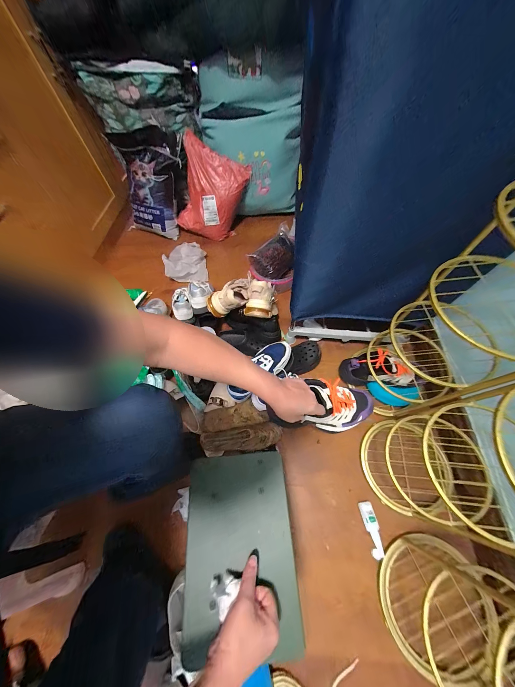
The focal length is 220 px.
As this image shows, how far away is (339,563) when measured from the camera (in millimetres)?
584

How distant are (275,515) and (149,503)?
1.412 feet

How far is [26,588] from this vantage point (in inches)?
18.31

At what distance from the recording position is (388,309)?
0.690 meters

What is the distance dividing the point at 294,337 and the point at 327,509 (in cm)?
55.8

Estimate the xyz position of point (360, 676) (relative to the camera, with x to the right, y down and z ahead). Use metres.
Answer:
(0.229, 0.743, 0.491)

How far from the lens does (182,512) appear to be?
63.0cm

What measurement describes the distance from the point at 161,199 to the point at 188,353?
3.398 feet

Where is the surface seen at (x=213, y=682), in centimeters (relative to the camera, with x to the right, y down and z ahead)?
(-5.4, 41.6, 27.0)

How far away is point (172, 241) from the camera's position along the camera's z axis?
1.197 meters

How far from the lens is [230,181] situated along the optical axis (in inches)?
38.60

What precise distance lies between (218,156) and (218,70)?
0.784 ft

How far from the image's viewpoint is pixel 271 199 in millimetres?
1112

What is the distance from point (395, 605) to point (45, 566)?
0.831m

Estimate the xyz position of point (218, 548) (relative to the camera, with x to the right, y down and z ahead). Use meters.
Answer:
(-0.074, 0.387, 0.416)

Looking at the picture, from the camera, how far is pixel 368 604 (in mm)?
546

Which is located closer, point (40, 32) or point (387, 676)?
point (387, 676)

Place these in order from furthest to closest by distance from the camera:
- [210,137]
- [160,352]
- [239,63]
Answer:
[210,137] > [239,63] > [160,352]

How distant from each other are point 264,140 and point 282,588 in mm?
1417

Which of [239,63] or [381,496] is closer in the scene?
[381,496]

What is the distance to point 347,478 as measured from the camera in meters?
0.673

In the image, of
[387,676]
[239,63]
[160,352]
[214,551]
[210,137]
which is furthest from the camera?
[210,137]

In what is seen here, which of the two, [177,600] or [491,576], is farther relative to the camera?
[177,600]
